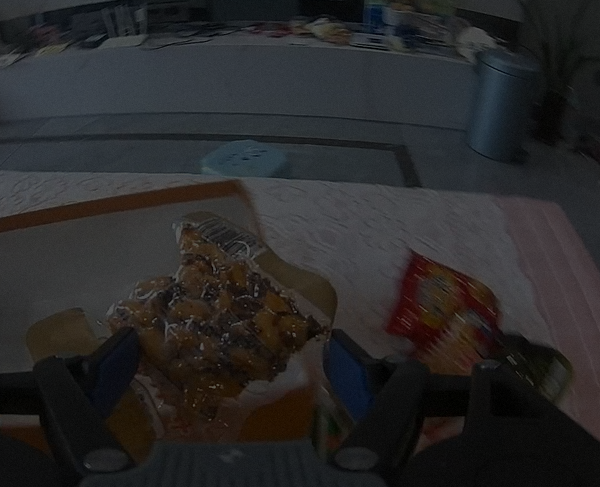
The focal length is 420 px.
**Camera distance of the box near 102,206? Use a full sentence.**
The camera sees the box near 102,206 at a depth of 33.9 cm.

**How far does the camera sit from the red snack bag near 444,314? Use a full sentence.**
The range from the camera to the red snack bag near 444,314 is 35.8 cm.

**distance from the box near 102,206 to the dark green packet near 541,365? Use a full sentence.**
A straight line from the box near 102,206 to the dark green packet near 541,365 would be 41.2 cm long.

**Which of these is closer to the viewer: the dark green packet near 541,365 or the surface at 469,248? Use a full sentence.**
Between the surface at 469,248 and the dark green packet near 541,365, the nearer to the camera turns out to be the dark green packet near 541,365.

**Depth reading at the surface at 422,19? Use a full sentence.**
The distance between the lens and the surface at 422,19 is 151.2 cm.

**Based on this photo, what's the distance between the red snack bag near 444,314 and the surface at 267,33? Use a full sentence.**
The straight-line distance between the red snack bag near 444,314 and the surface at 267,33 is 158.3 cm.

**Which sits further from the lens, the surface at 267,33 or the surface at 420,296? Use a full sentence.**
In terms of distance to the camera, between the surface at 420,296 and the surface at 267,33 the larger belongs to the surface at 267,33.

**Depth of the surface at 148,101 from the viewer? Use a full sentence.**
Seen from the camera, the surface at 148,101 lies at a depth of 162.9 cm.

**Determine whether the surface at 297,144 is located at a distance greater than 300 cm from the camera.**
No

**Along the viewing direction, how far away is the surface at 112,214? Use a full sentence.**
From where the picture was taken, the surface at 112,214 is about 34.6 cm away.

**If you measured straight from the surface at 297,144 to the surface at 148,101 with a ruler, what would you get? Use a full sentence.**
The segment joining the surface at 297,144 and the surface at 148,101 has a length of 68.0 cm.

